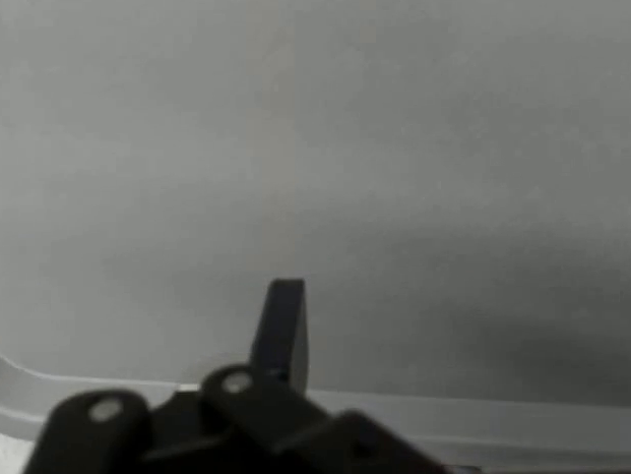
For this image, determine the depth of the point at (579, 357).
About 28.8 cm
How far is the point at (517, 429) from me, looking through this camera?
About 29.0 cm
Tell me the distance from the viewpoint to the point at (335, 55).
About 25.8 cm
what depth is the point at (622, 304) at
About 28.0 cm
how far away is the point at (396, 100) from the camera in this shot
About 26.2 cm
